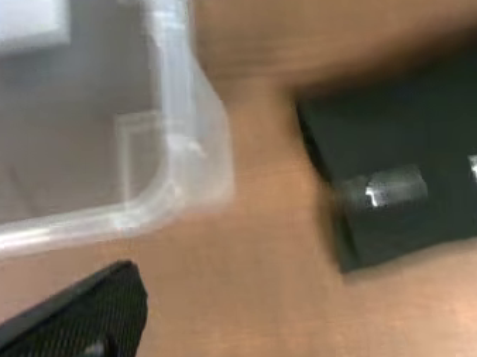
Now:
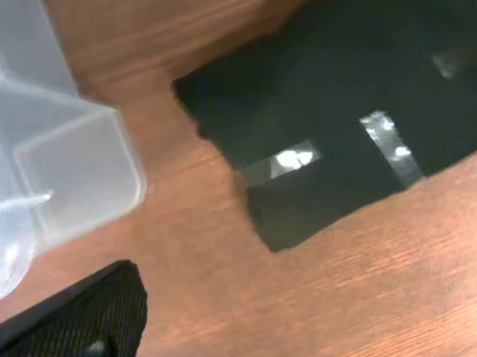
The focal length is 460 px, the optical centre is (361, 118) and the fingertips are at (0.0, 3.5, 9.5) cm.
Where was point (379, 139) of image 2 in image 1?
out of view
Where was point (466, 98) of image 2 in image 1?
out of view
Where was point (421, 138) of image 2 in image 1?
out of view
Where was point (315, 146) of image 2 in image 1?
[420, 171]
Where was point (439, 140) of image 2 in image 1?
out of view
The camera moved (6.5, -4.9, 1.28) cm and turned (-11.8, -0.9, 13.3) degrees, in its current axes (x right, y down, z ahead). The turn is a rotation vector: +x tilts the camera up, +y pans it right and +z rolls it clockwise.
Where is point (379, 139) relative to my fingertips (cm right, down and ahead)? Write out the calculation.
In image 1: out of view, so can't triangulate
Depth by eye ≈ 25.9 cm
Right of the camera = (x - centre x) * depth / focal length = (379 - 361) * 25.9 / 460 = 1.0 cm
Down from the camera = (y - centre y) * depth / focal length = (139 - 118) * 25.9 / 460 = 1.2 cm
From the fingertips = (right, down, depth) - fingertips = (1.0, 1.2, 25.9) - (0.0, 3.5, 9.5) = (1.0, -2.3, 16.4) cm
Between the fingers? no
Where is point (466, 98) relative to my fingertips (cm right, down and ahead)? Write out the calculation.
In image 1: out of view, so can't triangulate
Depth by eye ≈ 25.9 cm
Right of the camera = (x - centre x) * depth / focal length = (466 - 361) * 25.9 / 460 = 5.9 cm
Down from the camera = (y - centre y) * depth / focal length = (98 - 118) * 25.9 / 460 = -1.1 cm
From the fingertips = (right, down, depth) - fingertips = (5.9, -1.1, 25.9) - (0.0, 3.5, 9.5) = (5.9, -4.6, 16.4) cm
Between the fingers? no
